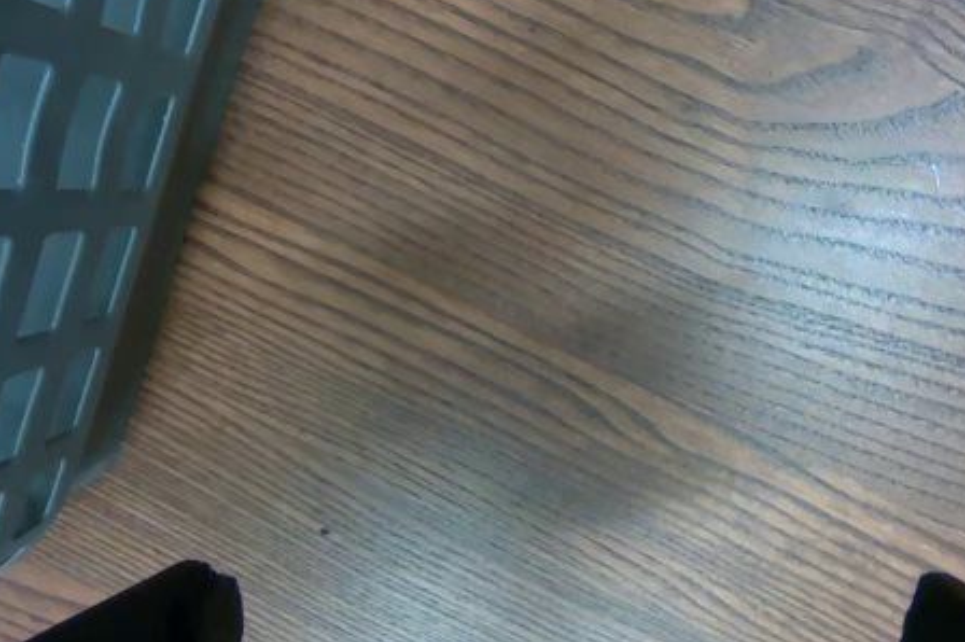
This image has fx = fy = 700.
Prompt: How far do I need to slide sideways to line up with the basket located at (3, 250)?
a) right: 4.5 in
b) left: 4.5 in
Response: b) left: 4.5 in

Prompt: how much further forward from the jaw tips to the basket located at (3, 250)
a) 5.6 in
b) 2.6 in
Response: b) 2.6 in

